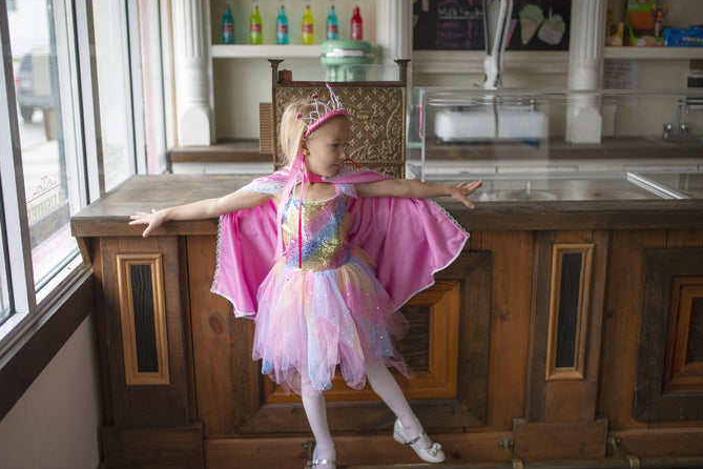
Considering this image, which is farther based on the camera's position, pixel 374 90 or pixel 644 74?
pixel 644 74

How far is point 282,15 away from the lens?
417 centimetres

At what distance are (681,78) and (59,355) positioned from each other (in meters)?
3.92

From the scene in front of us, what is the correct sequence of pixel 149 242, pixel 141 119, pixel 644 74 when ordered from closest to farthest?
pixel 149 242, pixel 141 119, pixel 644 74

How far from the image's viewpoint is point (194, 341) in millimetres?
2154

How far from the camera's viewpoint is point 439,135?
2.46 metres

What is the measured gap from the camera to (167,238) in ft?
6.71

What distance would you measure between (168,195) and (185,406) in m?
0.61

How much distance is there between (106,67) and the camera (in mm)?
2808

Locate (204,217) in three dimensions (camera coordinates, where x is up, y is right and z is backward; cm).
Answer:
(4, -37, -195)

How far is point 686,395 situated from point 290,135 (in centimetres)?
141

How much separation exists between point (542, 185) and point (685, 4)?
259 cm

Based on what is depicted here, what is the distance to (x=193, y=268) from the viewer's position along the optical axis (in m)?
2.09

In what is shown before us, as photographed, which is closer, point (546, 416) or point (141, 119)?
point (546, 416)

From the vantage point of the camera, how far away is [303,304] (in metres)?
1.84

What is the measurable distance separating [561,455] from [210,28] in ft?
9.66

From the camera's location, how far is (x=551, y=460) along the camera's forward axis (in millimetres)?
2191

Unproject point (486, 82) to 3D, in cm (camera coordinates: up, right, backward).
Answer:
(85, 75, -427)

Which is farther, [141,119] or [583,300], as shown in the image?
[141,119]

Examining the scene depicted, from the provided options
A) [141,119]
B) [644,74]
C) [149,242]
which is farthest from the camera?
[644,74]

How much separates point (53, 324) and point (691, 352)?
175 centimetres

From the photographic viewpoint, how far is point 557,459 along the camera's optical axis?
225 centimetres

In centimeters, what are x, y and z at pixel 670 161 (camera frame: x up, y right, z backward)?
(25, 109, -257)
